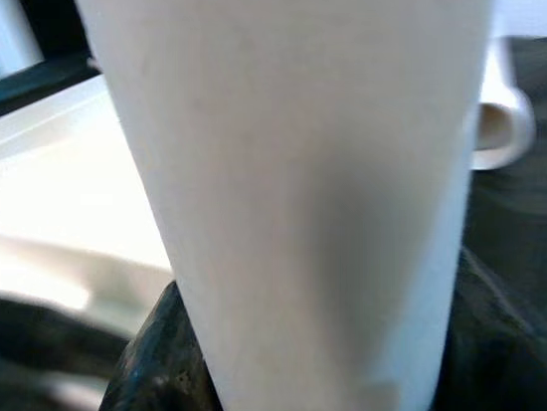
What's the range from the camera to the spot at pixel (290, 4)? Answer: 0.038m
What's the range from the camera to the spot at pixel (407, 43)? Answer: 0.042m
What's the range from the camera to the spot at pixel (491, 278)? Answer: 0.064m
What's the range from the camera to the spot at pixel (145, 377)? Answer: 0.056m
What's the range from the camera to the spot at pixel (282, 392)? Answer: 0.055m
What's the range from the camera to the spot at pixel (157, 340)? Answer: 0.061m
